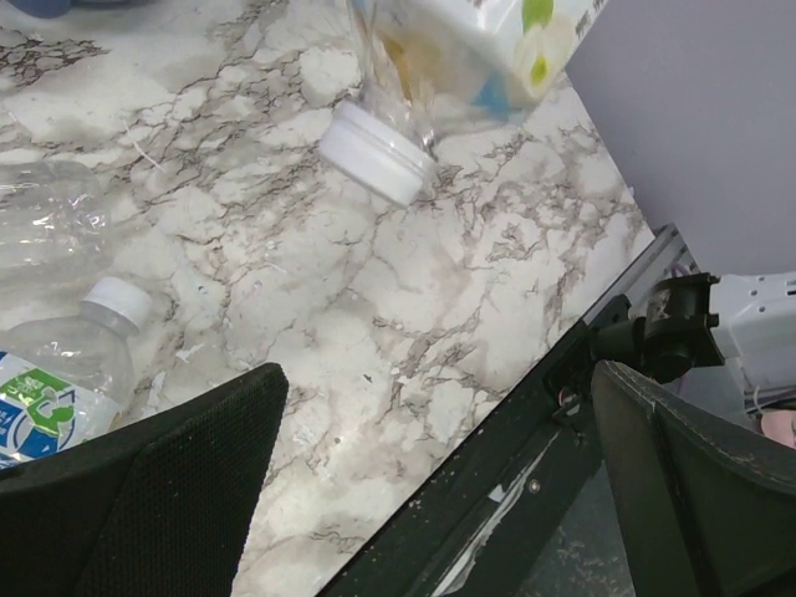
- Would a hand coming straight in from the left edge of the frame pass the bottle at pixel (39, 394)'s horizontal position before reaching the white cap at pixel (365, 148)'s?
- Yes.
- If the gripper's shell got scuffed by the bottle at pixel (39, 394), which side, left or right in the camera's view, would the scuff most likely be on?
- Left.
